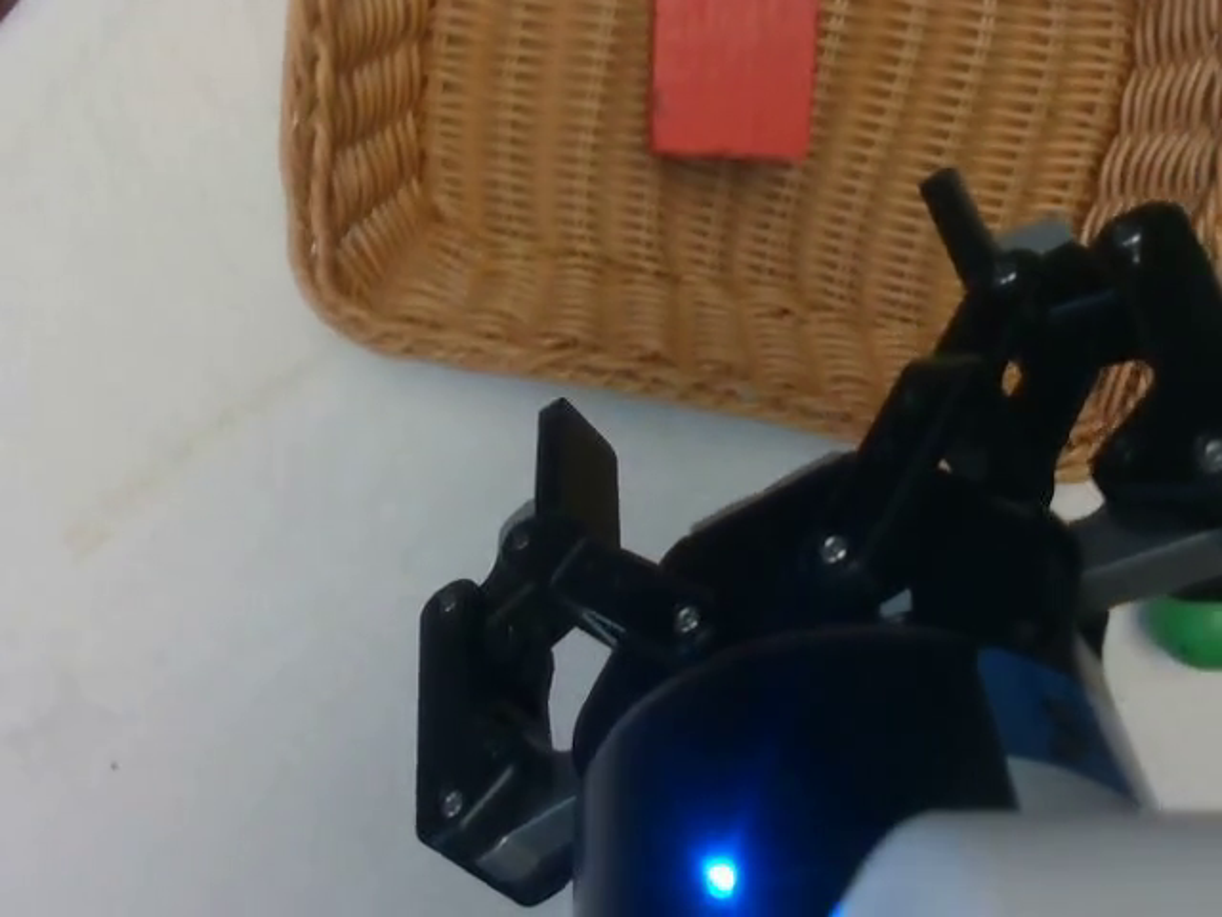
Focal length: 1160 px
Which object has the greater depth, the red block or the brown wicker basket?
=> the brown wicker basket
